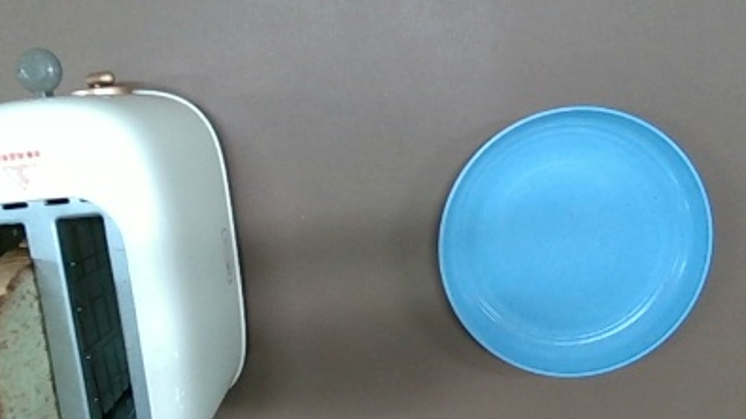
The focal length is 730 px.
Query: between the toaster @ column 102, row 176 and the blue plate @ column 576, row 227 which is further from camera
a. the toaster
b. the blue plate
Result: b
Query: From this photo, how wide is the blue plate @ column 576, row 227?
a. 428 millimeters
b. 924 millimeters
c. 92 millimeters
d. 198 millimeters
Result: d
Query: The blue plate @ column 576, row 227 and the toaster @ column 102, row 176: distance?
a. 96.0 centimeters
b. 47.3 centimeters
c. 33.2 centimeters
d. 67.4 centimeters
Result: c
